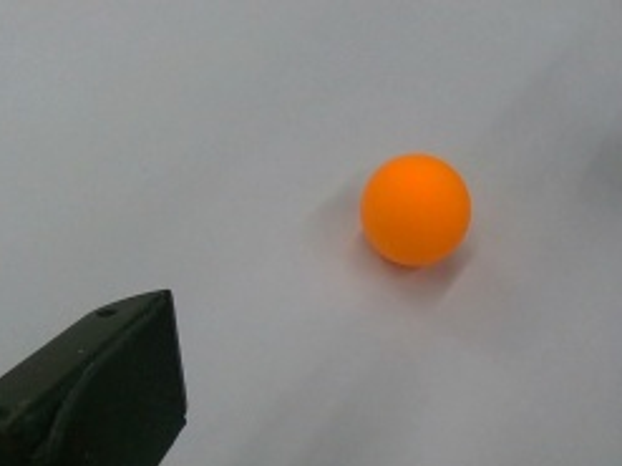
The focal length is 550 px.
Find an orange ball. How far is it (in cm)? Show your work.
Pixel: (414, 200)
Edge pixels: (415, 154), (415, 265)
Size in the image = 265 - 154 = 111 px
Physical size ~ 3.8 cm
Distance from the camera = focal length * physical size / size in the image = 550 * 3.8 / 111 = 18.8 cm
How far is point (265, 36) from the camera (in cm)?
27.0
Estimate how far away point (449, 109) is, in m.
0.267
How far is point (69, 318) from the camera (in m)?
0.175
